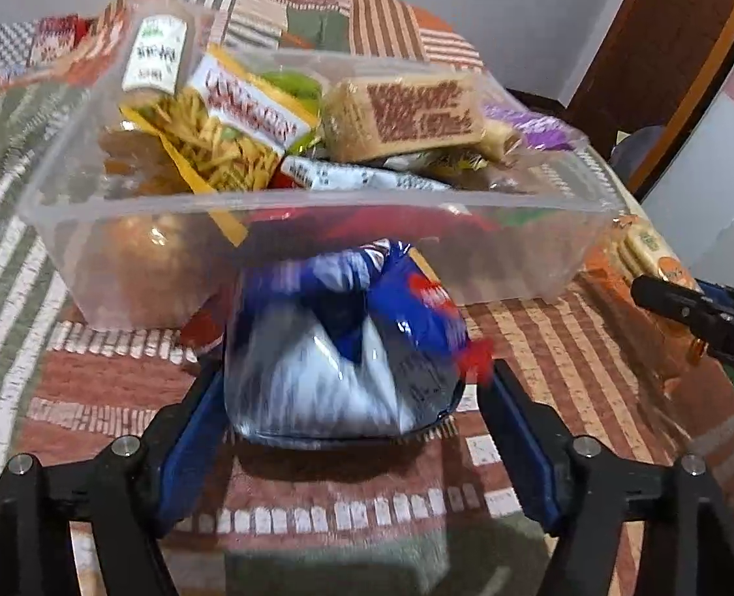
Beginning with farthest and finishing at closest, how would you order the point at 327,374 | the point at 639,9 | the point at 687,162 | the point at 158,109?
the point at 639,9
the point at 687,162
the point at 158,109
the point at 327,374

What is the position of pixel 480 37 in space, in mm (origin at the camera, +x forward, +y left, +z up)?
(1563, -554, 1228)

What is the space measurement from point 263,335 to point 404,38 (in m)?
0.628

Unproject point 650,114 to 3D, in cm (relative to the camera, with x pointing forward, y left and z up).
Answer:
(144.8, -140.9, 85.8)

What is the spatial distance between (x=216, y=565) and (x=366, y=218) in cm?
12.6

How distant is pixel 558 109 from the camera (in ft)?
6.593

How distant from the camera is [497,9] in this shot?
143.3 cm

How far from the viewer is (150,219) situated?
0.108 m

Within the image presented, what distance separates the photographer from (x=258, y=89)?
0.531 feet

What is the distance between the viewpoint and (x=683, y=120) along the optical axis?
873 millimetres

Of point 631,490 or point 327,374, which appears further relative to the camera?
point 327,374

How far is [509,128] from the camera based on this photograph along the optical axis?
0.587ft

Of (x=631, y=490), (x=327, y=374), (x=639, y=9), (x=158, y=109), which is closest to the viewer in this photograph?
(x=631, y=490)

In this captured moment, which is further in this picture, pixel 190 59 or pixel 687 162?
pixel 687 162

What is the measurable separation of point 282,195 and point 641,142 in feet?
6.037

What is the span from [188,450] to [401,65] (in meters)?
0.255

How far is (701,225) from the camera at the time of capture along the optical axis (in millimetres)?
916

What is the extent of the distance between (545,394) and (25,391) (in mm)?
229

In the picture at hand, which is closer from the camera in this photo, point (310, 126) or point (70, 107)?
point (310, 126)

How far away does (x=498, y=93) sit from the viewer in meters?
0.237

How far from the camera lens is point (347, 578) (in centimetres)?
10.5

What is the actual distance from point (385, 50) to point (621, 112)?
1794 mm

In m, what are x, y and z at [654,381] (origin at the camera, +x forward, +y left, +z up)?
(0.191, -0.171, -0.054)
